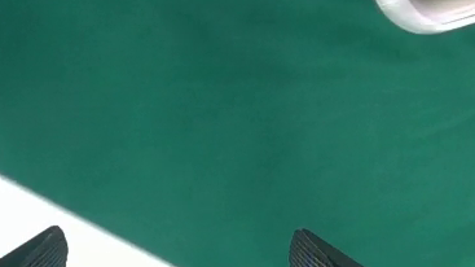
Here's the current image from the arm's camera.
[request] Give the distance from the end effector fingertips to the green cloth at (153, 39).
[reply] ~106 millimetres
